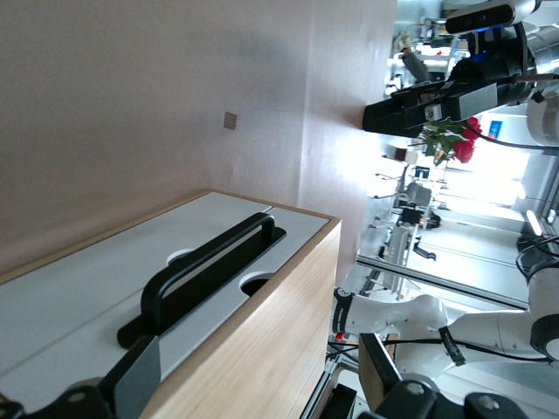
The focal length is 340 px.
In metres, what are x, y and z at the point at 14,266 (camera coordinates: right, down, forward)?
(-0.233, 0.046, 0.292)

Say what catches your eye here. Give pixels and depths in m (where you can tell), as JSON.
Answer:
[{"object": "handle", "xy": [210, 263]}, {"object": "top drawer", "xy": [297, 230], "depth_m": 0.383}]

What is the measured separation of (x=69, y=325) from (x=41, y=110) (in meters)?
0.180

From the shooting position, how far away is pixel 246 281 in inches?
11.85

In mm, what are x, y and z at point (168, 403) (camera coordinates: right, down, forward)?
(-61, 103, 181)

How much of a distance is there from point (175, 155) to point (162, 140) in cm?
2.8

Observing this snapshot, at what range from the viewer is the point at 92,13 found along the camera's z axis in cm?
30.2

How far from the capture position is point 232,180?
0.560 metres

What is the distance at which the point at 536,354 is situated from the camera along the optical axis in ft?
2.144

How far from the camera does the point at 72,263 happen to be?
1.013 ft

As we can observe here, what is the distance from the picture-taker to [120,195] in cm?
37.2

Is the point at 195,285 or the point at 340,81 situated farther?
the point at 340,81

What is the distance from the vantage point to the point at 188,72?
16.48 inches

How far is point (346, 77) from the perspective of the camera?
94.5cm

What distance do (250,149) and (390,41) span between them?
3.418 feet

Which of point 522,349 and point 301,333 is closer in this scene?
point 301,333

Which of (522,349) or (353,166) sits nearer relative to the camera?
(522,349)

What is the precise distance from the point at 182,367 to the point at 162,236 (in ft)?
0.623
